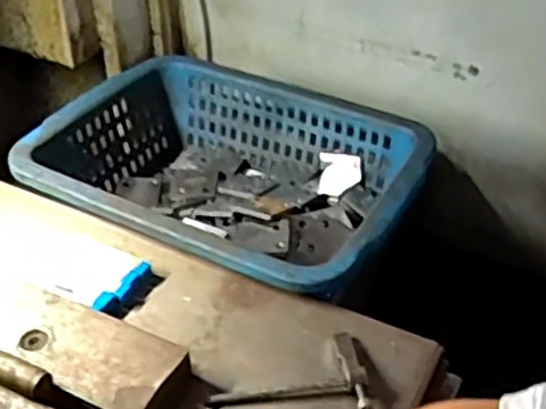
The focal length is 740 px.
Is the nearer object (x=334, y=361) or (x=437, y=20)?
(x=334, y=361)

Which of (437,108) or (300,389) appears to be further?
(437,108)

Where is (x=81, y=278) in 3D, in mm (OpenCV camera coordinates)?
(-141, 54, 555)

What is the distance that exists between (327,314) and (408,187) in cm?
14.9

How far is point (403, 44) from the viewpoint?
2.798 ft

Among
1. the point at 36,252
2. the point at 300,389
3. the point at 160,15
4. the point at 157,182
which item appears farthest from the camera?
the point at 160,15

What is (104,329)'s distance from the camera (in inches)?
19.89

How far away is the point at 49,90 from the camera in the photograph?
1.21 metres

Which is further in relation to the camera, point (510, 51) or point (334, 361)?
point (510, 51)

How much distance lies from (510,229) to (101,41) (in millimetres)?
564

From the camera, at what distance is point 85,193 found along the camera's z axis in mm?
616

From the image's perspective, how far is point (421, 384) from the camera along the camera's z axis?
49.2 centimetres

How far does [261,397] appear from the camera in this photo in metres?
0.49

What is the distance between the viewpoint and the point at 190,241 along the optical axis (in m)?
0.58

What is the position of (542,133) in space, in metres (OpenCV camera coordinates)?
(0.306, -0.081, 0.831)

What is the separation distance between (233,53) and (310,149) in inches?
11.19

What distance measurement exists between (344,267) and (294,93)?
0.880 ft

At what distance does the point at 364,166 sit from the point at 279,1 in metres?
0.27

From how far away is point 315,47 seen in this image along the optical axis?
937mm

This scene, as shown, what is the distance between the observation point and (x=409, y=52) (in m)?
0.86

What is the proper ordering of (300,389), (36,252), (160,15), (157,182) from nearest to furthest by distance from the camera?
(300,389), (36,252), (157,182), (160,15)

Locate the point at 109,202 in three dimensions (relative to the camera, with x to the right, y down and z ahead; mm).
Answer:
(-133, -2, 609)

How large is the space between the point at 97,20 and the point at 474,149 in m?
0.49
